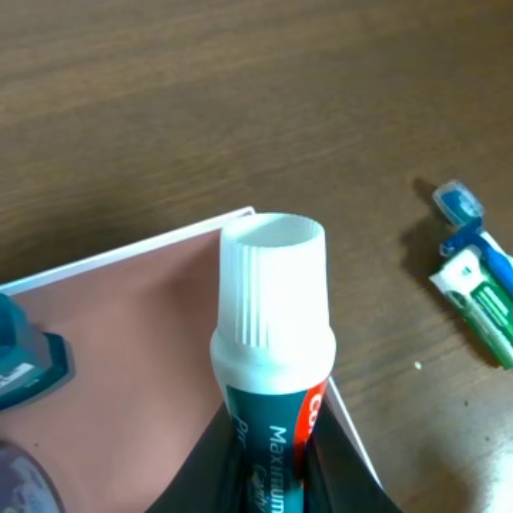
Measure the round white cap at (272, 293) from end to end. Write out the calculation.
Actual span ≈ 2.4 cm
Endpoints: (272, 214), (272, 356)
Apparent span = 356 - 214 = 142 px
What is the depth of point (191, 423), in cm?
28.4
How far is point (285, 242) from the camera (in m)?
0.069
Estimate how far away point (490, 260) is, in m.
0.329
